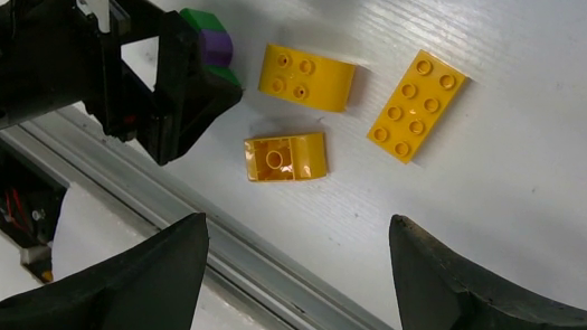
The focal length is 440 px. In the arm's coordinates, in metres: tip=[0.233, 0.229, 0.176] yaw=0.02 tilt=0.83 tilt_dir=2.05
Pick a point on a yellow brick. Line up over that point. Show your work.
Yellow brick: at (295, 158)
Spot straight below the gripper: (411, 165)
Offset right in the image: about -0.075 m
Offset up in the image: about 0.003 m
Image right, in the arm's axes = (cos(yaw), sin(yaw)) = (cos(0.02), sin(0.02)) = (1.000, 0.020)
Image up, in the arm's axes = (-sin(yaw), cos(yaw)) = (-0.020, 1.000)
Move = offset right * image right + offset up * image up = -0.075 * (1.000, 0.020) + 0.003 * (-0.020, 1.000) = (-0.075, 0.002) m
Target = tip + move = (0.233, 0.229) + (-0.075, 0.002) = (0.158, 0.231) m
Length of the move = sqrt((-0.075)^2 + 0.002^2) = 0.075 m
Already lined up (within 0.02 m)? 0.075 >= 0.02, so no
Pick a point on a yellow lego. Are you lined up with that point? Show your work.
Yellow lego: at (432, 83)
Spot straight below the gripper: (411, 165)
Offset right in the image: about 0.015 m
Offset up in the image: about 0.053 m
Image right, in the arm's axes = (cos(yaw), sin(yaw)) = (cos(0.02), sin(0.02)) = (1.000, 0.020)
Image up, in the arm's axes = (-sin(yaw), cos(yaw)) = (-0.020, 1.000)
Move = offset right * image right + offset up * image up = 0.015 * (1.000, 0.020) + 0.053 * (-0.020, 1.000) = (0.014, 0.053) m
Target = tip + move = (0.233, 0.229) + (0.014, 0.053) = (0.247, 0.282) m
Length of the move = sqrt(0.014^2 + 0.053^2) = 0.055 m
Lined up (within 0.02 m)? 0.055 >= 0.02, so no
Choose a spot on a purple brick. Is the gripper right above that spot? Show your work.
Purple brick: at (216, 43)
Spot straight below the gripper: (411, 165)
Offset right in the image: about -0.140 m
Offset up in the image: about 0.085 m
Image right, in the arm's axes = (cos(yaw), sin(yaw)) = (cos(0.02), sin(0.02)) = (1.000, 0.020)
Image up, in the arm's axes = (-sin(yaw), cos(yaw)) = (-0.020, 1.000)
Move = offset right * image right + offset up * image up = -0.140 * (1.000, 0.020) + 0.085 * (-0.020, 1.000) = (-0.142, 0.082) m
Target = tip + move = (0.233, 0.229) + (-0.142, 0.082) = (0.091, 0.311) m
Length of the move = sqrt((-0.142)^2 + 0.082^2) = 0.164 m
Lined up (within 0.02 m)? 0.164 >= 0.02, so no
